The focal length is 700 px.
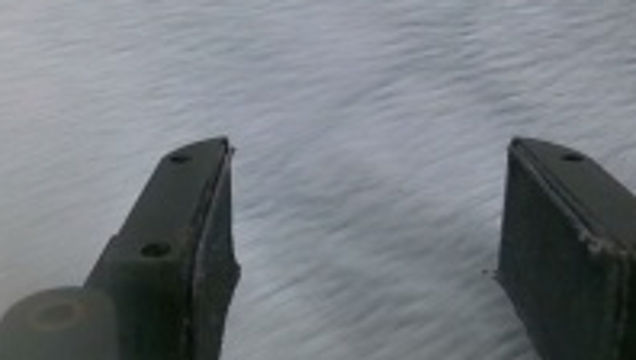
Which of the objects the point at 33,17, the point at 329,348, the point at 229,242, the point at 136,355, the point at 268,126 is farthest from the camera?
the point at 33,17

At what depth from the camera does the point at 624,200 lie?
0.276 ft

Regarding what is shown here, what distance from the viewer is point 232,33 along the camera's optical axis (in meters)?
0.183

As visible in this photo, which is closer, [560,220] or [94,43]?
[560,220]

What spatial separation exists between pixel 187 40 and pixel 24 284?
7.4cm

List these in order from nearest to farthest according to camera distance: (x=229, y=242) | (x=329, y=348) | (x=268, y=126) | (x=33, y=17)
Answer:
(x=229, y=242)
(x=329, y=348)
(x=268, y=126)
(x=33, y=17)

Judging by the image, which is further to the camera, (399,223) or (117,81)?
(117,81)

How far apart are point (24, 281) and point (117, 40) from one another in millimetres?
72

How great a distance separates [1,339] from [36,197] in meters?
0.113

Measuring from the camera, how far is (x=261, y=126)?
0.536 ft

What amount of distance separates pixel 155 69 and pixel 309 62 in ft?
0.141

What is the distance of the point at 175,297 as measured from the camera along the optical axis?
0.236ft

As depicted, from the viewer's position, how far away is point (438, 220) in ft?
0.457

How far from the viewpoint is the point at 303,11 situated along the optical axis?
18.0cm

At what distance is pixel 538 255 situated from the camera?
92mm

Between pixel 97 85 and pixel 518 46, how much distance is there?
108mm

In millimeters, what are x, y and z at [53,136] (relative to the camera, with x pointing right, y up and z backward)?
(-69, 11, -179)

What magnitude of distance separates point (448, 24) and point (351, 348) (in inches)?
3.20

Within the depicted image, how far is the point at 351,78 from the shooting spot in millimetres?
165

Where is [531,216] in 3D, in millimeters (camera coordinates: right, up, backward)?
(28, -5, -94)

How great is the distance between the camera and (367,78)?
0.163 meters

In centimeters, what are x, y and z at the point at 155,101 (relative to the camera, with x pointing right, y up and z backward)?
(-4.2, 2.0, -17.7)
